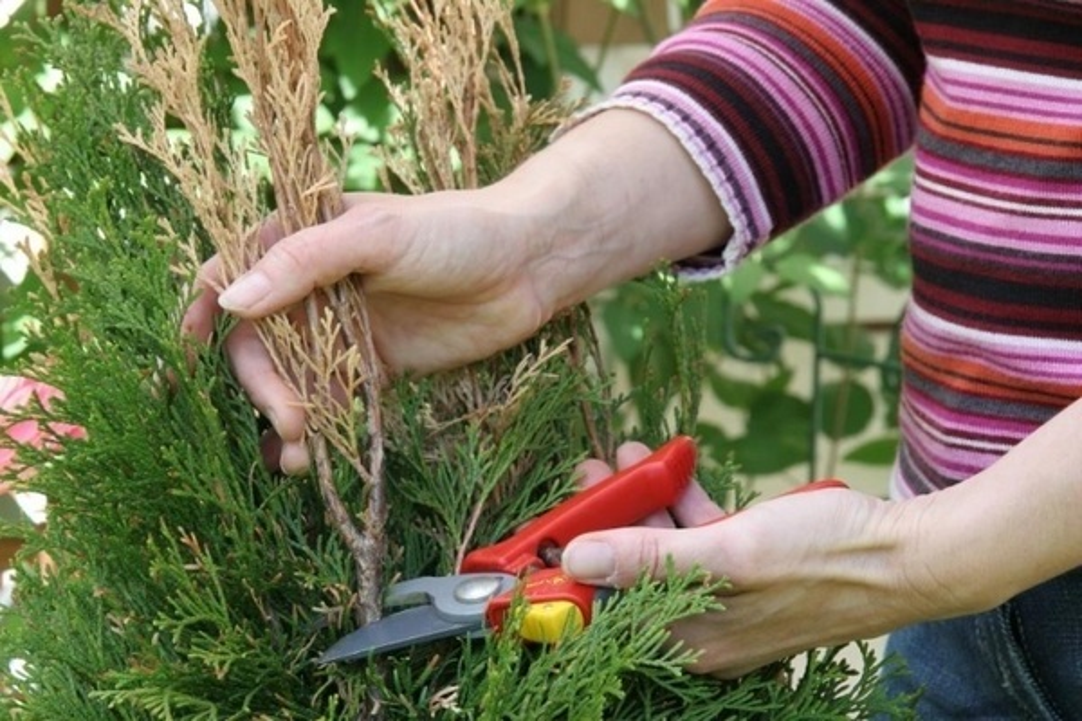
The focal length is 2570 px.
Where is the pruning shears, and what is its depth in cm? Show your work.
Location: (525, 566)
Edges: (320, 660), (843, 483)
Span in pixels = sqrt((843 - 320)**2 + (660 - 483)**2) = 552 px
Actual span ~ 20.0 cm
Distance from the camera = focal length * actual span / span in pixels = 2570 * 20.0 / 552 = 93.1 cm
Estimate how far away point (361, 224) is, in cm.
93.0
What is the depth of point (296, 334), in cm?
92.5
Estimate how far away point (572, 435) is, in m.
1.017
